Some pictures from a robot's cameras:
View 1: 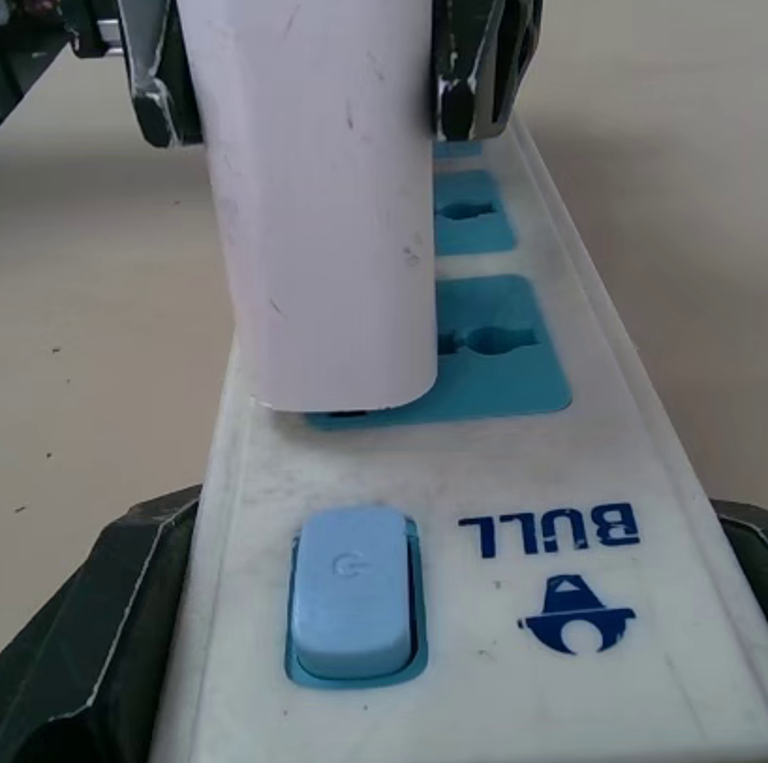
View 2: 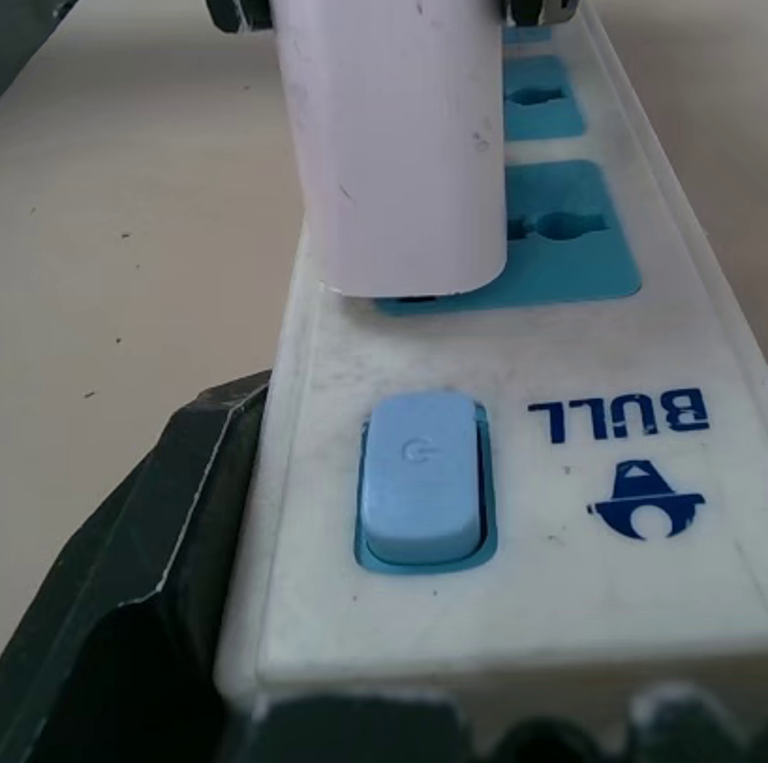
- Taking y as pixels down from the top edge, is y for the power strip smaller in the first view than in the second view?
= no
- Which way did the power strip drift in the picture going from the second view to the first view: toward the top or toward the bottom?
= toward the bottom
